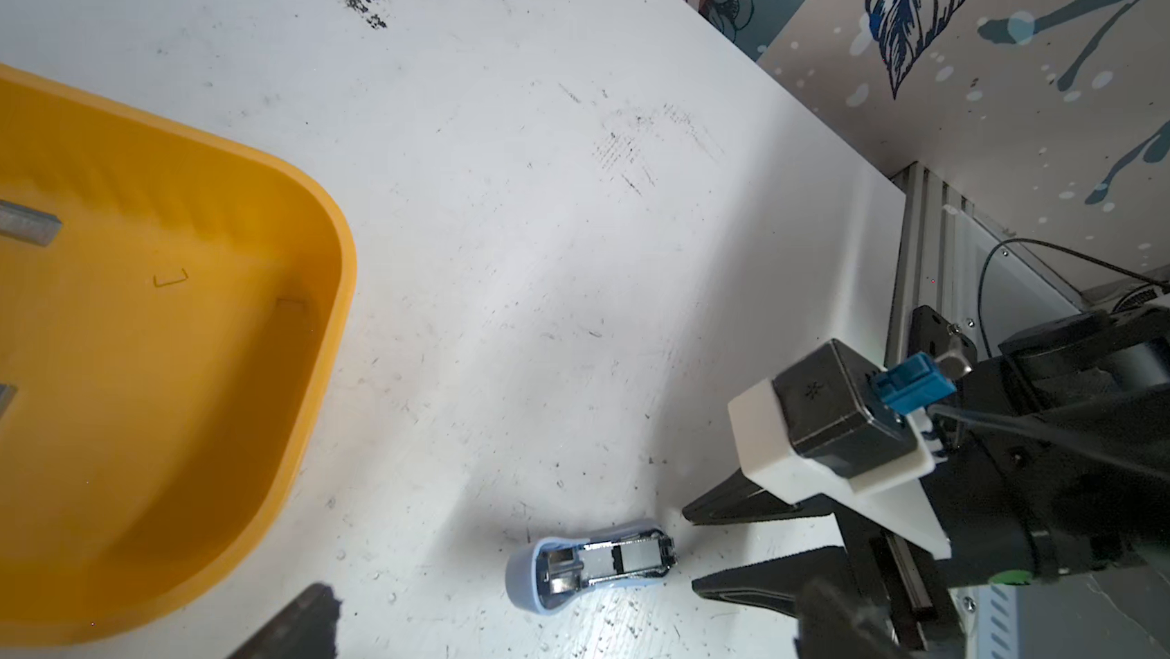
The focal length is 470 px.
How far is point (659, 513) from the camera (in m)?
0.27
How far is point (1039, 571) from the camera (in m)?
0.18
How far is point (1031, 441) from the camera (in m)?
0.18
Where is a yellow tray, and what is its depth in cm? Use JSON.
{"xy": [265, 362], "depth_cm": 22.2}
